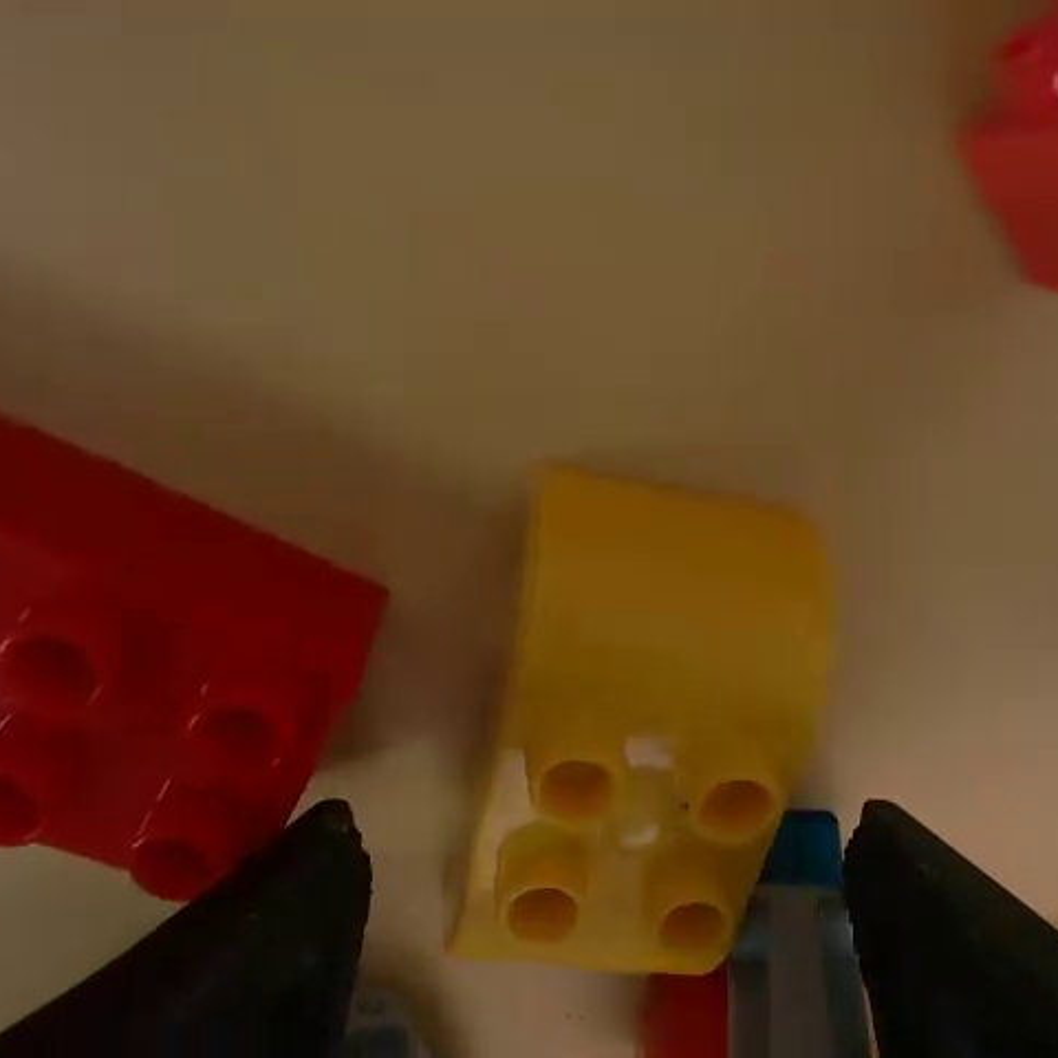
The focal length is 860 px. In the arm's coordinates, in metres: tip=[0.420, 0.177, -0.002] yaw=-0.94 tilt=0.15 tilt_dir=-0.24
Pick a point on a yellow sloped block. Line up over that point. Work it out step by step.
Yellow sloped block: at (679, 629)
Spot straight below the gripper: (603, 849)
Error right in the picture ≈ 0.007 m
Error up in the picture ≈ 0.027 m
Picture right, in the arm's axes = (cos(yaw), sin(yaw)) = (cos(-0.94), sin(-0.94)) = (0.590, -0.808)
Picture up, in the arm's axes = (-sin(yaw), cos(yaw)) = (0.808, 0.590)
Move = error right × picture right + error up × picture up = 0.007 × (0.590, -0.808) + 0.027 × (0.808, 0.590) = (0.026, 0.010) m
New position = tip + move = (0.420, 0.177) + (0.026, 0.010) = (0.446, 0.187) m
Length of the move = √(0.026² + 0.010²) = 0.028 m
Already lined up (within 0.02 m)? 0.028 ≥ 0.02, so no
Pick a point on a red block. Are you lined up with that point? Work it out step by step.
Red block: at (93, 660)
Spot straight below the gripper: (603, 849)
Error right in the picture ≈ -0.045 m
Error up in the picture ≈ 0.029 m
Picture right, in the arm's axes = (cos(yaw), sin(yaw)) = (cos(-0.94), sin(-0.94)) = (0.590, -0.808)
Picture up, in the arm's axes = (-sin(yaw), cos(yaw)) = (0.808, 0.590)
Move = error right × picture right + error up × picture up = -0.045 × (0.590, -0.808) + 0.029 × (0.808, 0.590) = (-0.003, 0.053) m
New position = tip + move = (0.420, 0.177) + (-0.003, 0.053) = (0.417, 0.230) m
Length of the move = √((-0.003)² + 0.053²) = 0.053 m
Lined up (within 0.02 m)? 0.053 ≥ 0.02, so no
